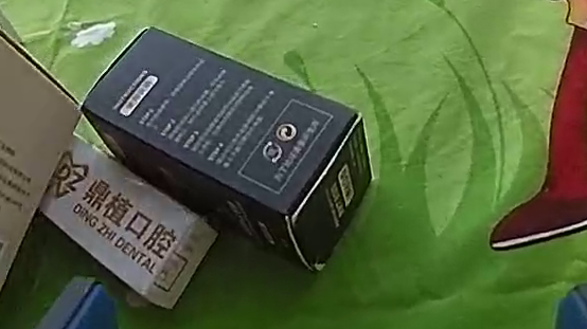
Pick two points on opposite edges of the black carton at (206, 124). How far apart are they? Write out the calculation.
Physical size ≈ 9.0 cm
Edges: (105, 72), (358, 203)
Size in the image = √((358 − 105)² + (203 − 72)²) = 285 px
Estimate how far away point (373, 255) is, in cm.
19.6
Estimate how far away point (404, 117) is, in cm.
22.5
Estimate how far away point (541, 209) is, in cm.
19.5
